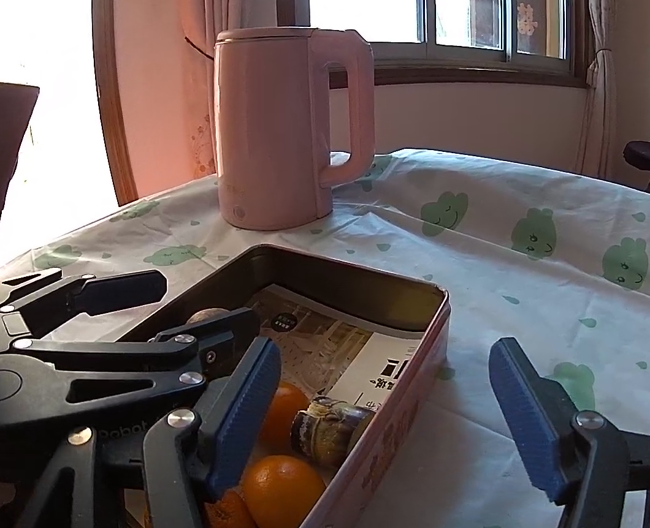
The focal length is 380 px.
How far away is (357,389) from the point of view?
0.204 meters

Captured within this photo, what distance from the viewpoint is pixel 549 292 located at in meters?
0.256

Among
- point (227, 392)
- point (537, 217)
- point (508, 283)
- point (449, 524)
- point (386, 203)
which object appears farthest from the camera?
point (386, 203)

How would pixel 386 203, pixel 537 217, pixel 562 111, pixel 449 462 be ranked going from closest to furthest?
pixel 449 462, pixel 537 217, pixel 386 203, pixel 562 111

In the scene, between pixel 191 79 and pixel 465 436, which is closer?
pixel 465 436

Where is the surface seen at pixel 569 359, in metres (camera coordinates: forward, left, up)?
(0.195, -0.151, -0.063)

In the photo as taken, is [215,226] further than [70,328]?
Yes

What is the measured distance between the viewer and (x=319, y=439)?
0.147m

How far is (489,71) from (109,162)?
144.5cm

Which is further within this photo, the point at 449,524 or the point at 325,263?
the point at 325,263

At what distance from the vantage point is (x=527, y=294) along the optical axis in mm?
258

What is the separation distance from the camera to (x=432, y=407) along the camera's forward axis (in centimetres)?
18.9

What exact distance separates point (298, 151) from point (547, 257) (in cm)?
26.4

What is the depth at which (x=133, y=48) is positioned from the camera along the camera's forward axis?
0.800m

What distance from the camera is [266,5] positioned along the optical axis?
88.3 cm

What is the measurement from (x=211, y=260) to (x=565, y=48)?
2.223 metres

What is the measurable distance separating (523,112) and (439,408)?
5.767 feet

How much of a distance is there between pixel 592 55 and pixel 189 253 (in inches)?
91.09

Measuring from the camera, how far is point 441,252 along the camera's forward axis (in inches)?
12.70

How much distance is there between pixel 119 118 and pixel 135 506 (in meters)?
1.023

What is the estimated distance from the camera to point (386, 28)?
1178 mm

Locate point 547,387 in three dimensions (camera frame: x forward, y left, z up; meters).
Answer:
(0.083, -0.057, -0.034)

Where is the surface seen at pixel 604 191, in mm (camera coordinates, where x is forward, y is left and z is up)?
(279, -262, 67)
